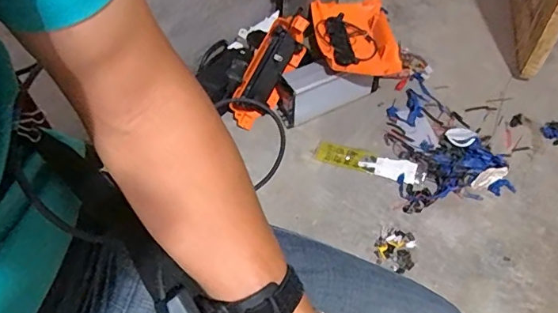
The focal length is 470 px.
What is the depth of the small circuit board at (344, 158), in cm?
104.2
